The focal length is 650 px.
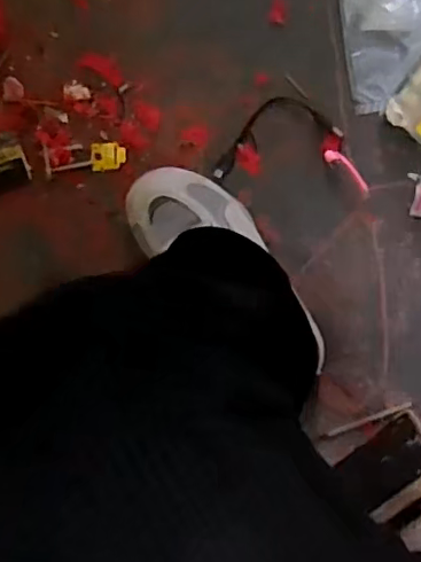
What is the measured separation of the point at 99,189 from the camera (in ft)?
2.174

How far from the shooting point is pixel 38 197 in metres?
0.674

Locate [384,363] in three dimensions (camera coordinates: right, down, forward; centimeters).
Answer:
(17.2, 8.0, 63.9)

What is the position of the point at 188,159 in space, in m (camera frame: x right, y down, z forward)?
(-0.022, -0.122, 0.640)

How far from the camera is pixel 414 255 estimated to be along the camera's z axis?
62.2 cm

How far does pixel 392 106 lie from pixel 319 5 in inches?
4.93

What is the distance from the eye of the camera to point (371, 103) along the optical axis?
61.1 cm

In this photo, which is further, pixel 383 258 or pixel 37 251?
pixel 37 251

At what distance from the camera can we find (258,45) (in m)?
0.618

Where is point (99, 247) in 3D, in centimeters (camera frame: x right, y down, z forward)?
(-11.5, -3.6, 67.3)

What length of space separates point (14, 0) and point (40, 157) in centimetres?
16.3

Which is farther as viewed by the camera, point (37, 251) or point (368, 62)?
point (37, 251)

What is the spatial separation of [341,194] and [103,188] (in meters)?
0.240

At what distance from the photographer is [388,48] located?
596 mm

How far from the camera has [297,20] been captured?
0.610 metres

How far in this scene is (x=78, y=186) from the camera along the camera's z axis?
667 mm

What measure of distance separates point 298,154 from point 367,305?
16.3 centimetres

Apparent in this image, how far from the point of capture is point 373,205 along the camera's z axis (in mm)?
620

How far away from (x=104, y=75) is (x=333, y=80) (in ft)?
0.753

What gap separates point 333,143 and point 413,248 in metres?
0.128
